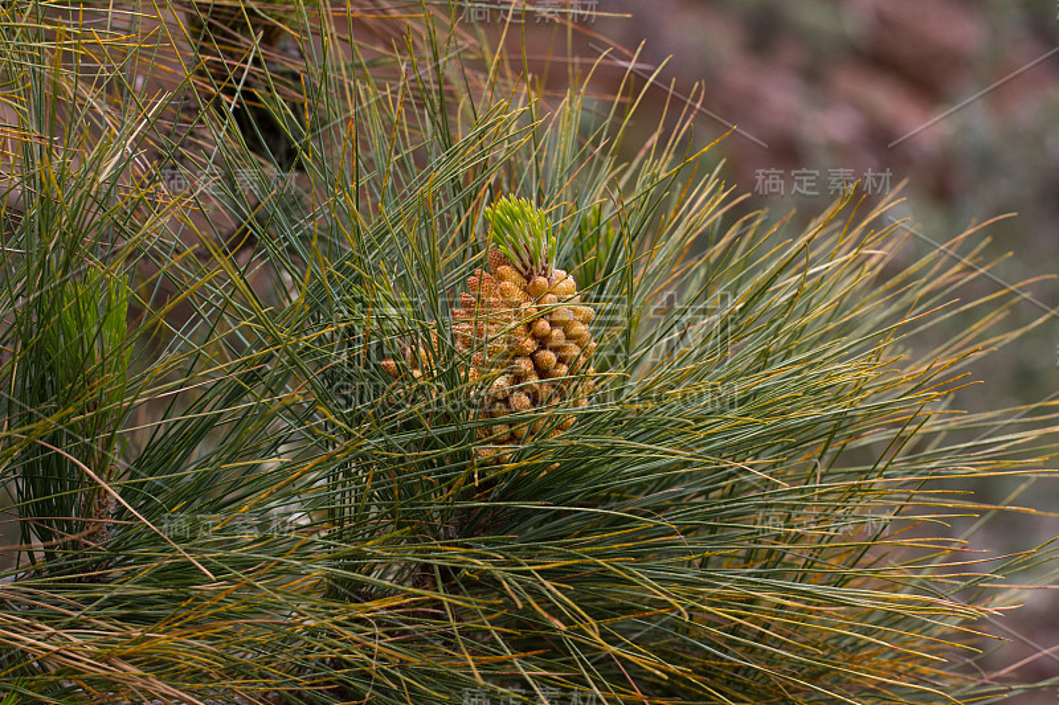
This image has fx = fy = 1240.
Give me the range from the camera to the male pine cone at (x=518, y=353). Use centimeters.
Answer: Approximately 59.7cm.
